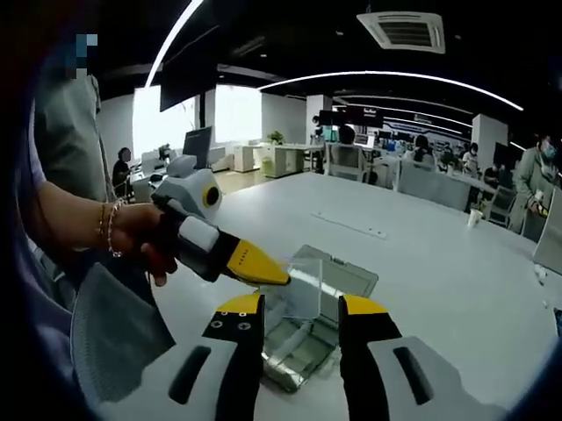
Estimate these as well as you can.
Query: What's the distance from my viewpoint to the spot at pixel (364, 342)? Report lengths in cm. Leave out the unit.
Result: 5.8
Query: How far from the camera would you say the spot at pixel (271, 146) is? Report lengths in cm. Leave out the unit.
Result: 397.6
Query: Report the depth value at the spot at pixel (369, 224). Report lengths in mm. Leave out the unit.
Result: 621
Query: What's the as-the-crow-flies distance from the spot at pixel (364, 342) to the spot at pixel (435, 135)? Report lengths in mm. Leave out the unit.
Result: 6689
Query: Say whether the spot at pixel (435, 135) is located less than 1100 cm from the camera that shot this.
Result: Yes
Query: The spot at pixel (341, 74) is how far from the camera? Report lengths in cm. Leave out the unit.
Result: 308.6
